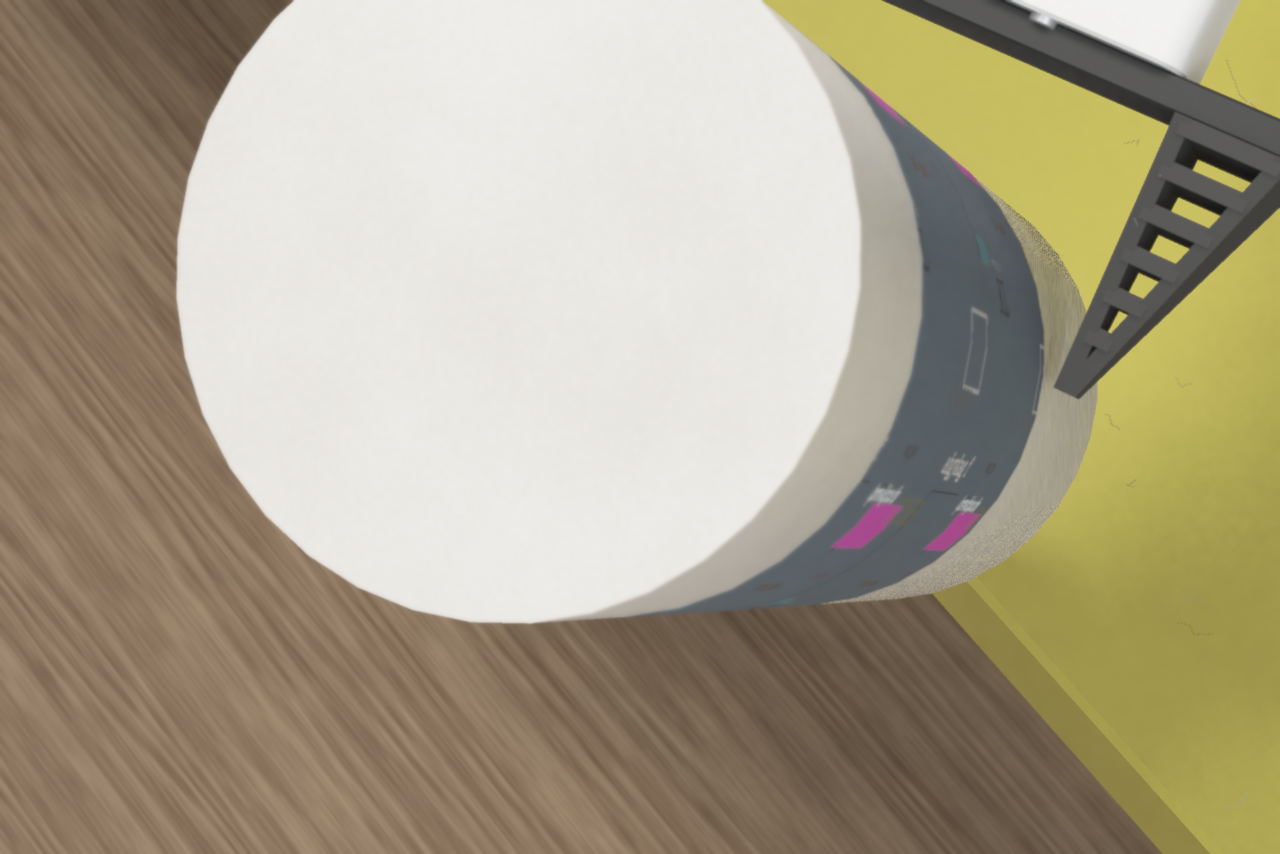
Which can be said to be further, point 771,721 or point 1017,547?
point 771,721

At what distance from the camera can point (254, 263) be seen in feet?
1.131

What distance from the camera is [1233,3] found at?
1.541 ft

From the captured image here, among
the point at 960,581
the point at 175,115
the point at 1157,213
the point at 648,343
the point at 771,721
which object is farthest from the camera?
the point at 175,115

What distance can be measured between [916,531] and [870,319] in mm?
102

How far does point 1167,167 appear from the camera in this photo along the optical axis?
456mm

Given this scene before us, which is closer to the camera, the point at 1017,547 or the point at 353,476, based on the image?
the point at 353,476

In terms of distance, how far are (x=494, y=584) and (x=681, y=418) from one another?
3.1 centimetres

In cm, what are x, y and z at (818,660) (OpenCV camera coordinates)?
(10.0, 13.1, 154.6)

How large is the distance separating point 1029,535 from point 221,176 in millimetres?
241

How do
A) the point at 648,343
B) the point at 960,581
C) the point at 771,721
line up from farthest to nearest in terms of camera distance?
the point at 771,721, the point at 960,581, the point at 648,343

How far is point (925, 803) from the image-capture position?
151.1cm

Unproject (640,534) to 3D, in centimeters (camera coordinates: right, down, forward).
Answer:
(0.0, 1.3, 32.9)

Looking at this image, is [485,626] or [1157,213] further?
[485,626]

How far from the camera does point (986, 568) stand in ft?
1.788

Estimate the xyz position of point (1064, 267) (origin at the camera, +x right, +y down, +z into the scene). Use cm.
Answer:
(8.4, -3.2, 54.4)

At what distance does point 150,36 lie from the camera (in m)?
1.720

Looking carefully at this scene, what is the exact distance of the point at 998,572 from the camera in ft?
2.294

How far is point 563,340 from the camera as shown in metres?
0.333

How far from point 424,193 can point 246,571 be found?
124.6 centimetres

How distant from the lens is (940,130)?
756 millimetres

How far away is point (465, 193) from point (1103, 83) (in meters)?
0.162

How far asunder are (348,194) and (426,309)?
0.018m
